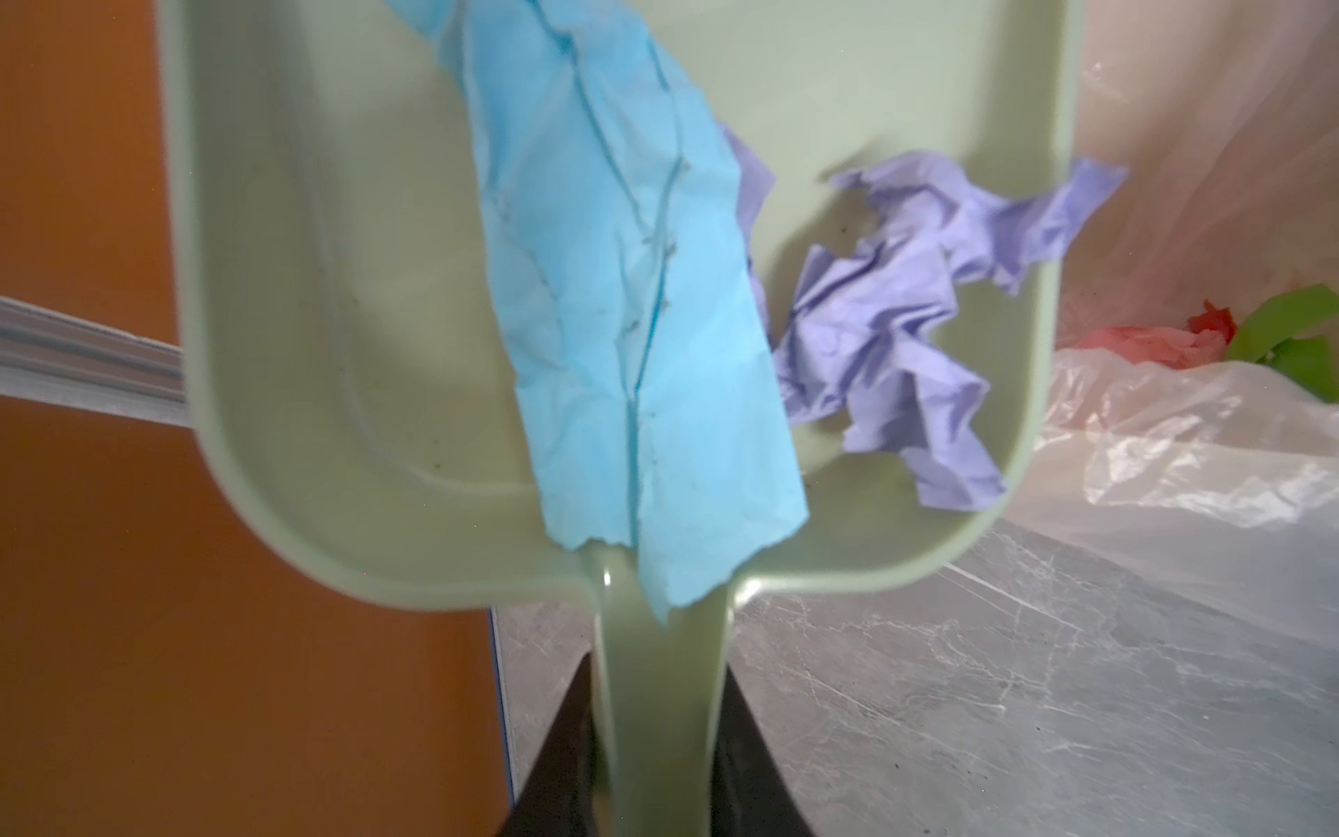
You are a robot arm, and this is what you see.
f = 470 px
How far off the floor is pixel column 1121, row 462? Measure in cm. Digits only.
27.0
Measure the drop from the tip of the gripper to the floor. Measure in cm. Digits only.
33.4
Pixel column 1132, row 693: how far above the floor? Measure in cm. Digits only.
0.0
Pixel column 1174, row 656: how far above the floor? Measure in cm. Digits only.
0.0
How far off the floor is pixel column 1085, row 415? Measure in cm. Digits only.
27.5
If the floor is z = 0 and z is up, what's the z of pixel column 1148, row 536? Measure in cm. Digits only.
25.3
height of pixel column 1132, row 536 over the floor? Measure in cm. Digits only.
25.2
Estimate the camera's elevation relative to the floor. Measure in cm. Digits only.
42.7
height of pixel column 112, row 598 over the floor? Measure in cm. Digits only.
29.0
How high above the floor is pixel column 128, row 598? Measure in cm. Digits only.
28.3
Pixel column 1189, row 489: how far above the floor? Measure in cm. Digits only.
26.6
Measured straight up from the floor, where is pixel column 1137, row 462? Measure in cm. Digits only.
27.0
